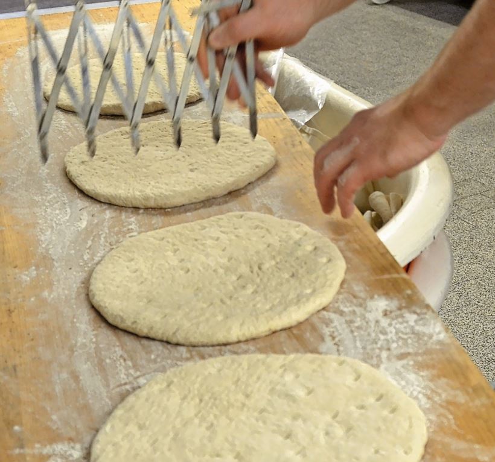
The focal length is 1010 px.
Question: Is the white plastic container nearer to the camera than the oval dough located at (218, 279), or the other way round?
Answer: I'd say the oval dough.

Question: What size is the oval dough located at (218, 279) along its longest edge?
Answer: Approximately 0.27 metres.

